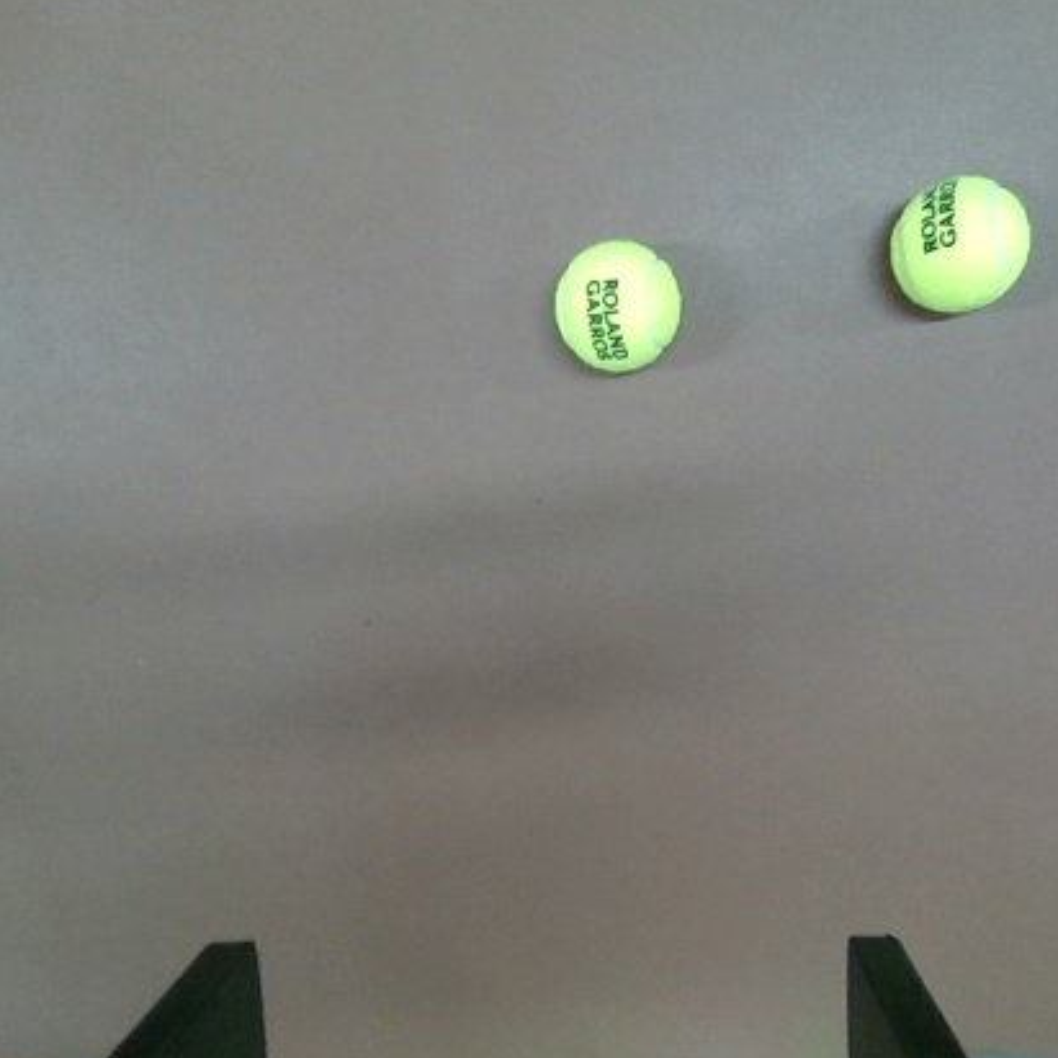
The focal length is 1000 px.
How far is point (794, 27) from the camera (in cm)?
52.6
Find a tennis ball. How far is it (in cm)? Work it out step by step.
Position in the image: (961, 240)
Opposite edges: (891, 244), (1028, 244)
Size in pixels = 1028 - 891 = 137 px
True size ~ 6.6 cm
Depth = focal length * true size / size in pixels = 1000 * 6.6 / 137 = 48.2 cm
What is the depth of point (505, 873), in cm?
67.1
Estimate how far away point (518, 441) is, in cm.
59.6
